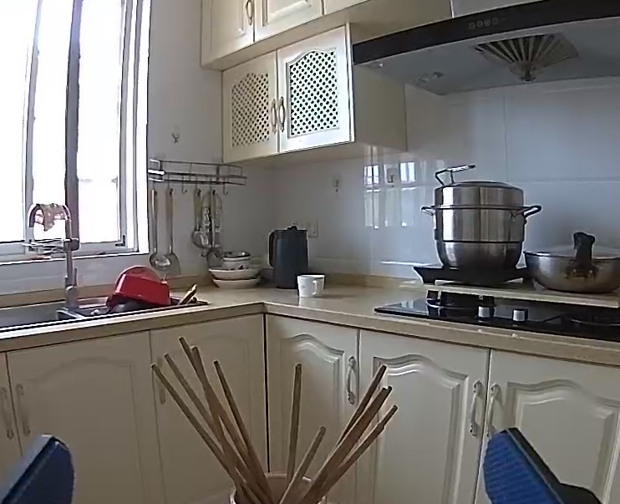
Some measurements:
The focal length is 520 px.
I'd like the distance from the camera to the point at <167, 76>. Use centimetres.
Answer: Approximately 211.3 centimetres.
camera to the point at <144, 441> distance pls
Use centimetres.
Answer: Maybe 140.0 centimetres.
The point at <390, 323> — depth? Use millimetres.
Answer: Looks like 1379 millimetres.
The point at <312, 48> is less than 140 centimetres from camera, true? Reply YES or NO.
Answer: NO
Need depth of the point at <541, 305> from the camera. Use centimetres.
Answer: Maybe 127.5 centimetres.
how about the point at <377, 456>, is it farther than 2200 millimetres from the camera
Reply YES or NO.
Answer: NO
